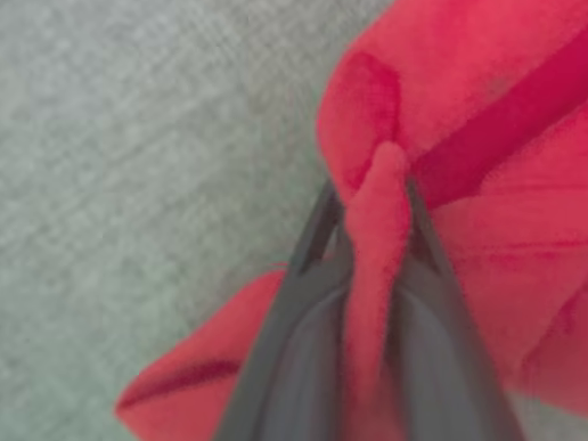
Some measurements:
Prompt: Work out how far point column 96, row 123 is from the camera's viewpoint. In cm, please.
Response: 10.8 centimetres

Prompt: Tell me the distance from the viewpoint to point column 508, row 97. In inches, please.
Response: 3.7 inches

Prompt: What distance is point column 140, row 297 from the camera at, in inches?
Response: 4.4 inches

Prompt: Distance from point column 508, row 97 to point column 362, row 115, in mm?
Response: 27 millimetres

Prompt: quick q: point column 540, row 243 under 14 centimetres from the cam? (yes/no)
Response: yes

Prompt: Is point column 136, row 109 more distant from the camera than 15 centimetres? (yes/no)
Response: no

